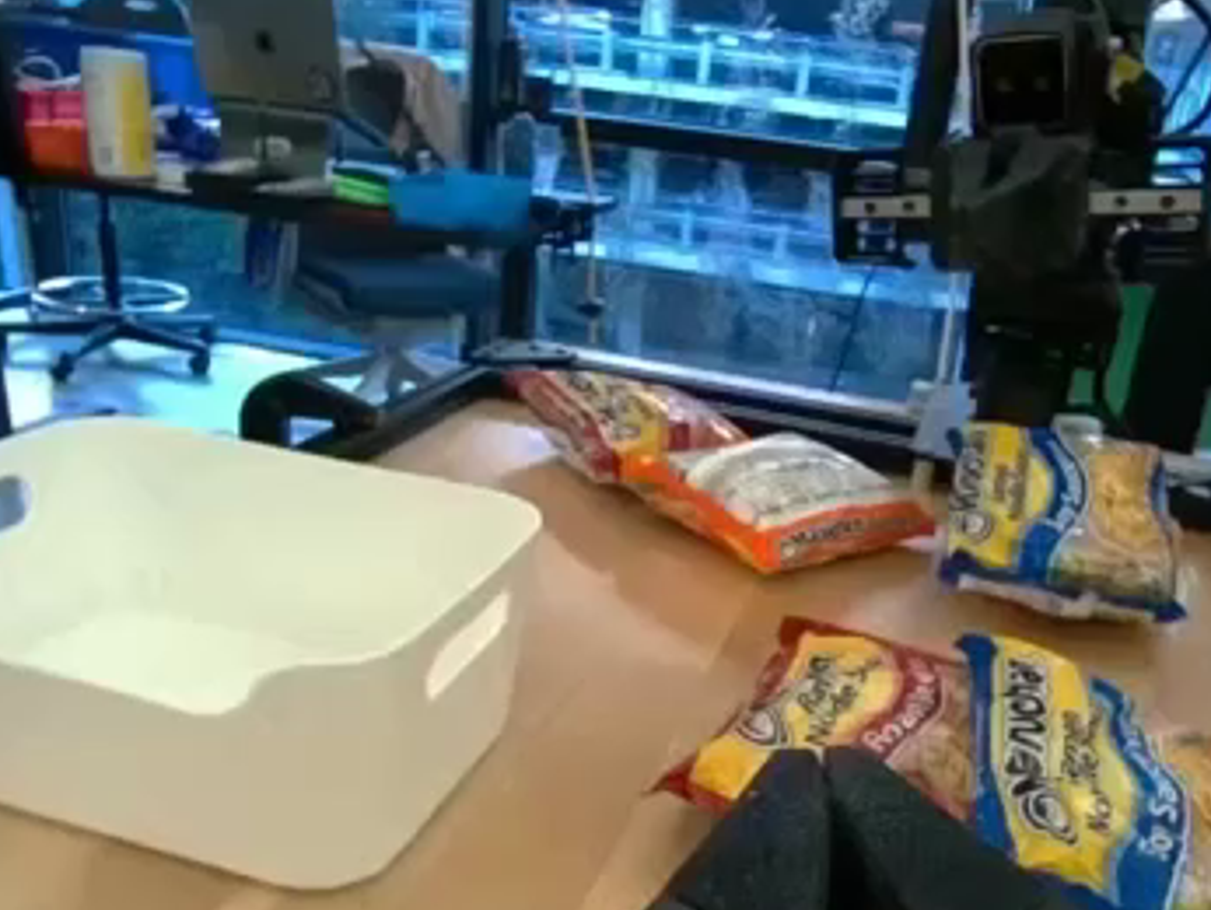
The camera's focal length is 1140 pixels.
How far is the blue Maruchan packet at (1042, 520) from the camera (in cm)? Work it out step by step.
Real span ≈ 11.4 cm
Edge pixels: (945, 514), (1176, 530)
Apparent span = √((1176 - 945)² + (530 - 514)²) = 232 px
Depth = focal length · real span / apparent span = 1140 · 11.4 / 232 = 56.0 cm
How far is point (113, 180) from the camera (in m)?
2.050
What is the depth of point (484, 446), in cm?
68.9
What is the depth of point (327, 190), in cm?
197.9
